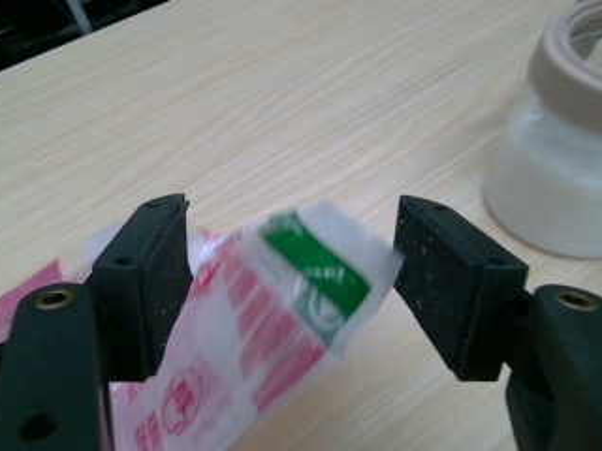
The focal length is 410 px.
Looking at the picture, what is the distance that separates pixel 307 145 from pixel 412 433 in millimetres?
184

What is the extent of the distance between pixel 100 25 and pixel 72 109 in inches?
64.78

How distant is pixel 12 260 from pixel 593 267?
0.33m

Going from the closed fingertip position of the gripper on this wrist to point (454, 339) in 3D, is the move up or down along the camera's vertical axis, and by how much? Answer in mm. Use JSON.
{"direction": "down", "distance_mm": 20}

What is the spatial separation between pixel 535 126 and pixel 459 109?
0.12 meters

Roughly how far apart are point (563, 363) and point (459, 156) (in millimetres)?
223

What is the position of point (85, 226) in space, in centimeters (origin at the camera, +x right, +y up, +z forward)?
(-14.1, -0.1, 25.5)

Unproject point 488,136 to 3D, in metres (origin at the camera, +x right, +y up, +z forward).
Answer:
(0.120, 0.058, 0.274)

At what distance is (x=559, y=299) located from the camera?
72mm

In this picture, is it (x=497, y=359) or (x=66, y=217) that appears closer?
(x=497, y=359)

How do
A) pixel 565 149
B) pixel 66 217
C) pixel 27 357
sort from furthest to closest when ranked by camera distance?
pixel 66 217, pixel 565 149, pixel 27 357

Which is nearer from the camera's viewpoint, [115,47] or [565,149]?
[565,149]

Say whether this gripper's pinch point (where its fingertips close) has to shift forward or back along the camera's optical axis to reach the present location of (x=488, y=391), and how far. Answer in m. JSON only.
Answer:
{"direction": "forward", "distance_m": 0.069}

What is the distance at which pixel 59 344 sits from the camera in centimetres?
5.6

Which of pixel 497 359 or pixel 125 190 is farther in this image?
pixel 125 190

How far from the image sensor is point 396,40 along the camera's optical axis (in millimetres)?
353

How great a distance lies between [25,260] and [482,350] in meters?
0.26

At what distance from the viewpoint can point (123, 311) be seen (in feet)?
0.23

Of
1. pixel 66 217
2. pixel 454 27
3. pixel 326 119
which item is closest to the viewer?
pixel 66 217

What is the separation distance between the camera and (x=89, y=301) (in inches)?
2.56

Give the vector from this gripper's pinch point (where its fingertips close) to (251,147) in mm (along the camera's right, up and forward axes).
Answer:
(-36, 57, 174)

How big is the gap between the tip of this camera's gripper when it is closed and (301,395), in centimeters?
10.4

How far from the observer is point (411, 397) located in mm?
181

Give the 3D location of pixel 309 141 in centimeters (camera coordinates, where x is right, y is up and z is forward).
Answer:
(0.5, 5.8, 28.5)

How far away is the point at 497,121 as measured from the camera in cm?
28.2

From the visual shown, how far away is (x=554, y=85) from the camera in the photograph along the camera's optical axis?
0.542 feet

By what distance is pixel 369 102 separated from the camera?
305 millimetres
